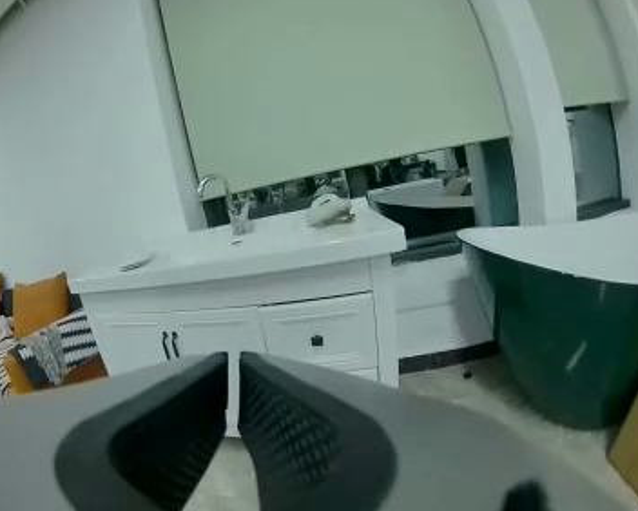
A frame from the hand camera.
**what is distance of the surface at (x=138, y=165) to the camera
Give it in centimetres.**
Around 106.9 centimetres.

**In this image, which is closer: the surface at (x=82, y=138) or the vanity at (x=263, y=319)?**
The vanity at (x=263, y=319), by the look of it.

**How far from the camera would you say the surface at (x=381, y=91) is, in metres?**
Close to 1.172 metres.

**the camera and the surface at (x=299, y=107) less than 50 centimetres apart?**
nope

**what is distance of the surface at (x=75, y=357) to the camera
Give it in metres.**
I'd say 0.879 metres.

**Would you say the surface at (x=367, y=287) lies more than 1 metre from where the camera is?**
nope

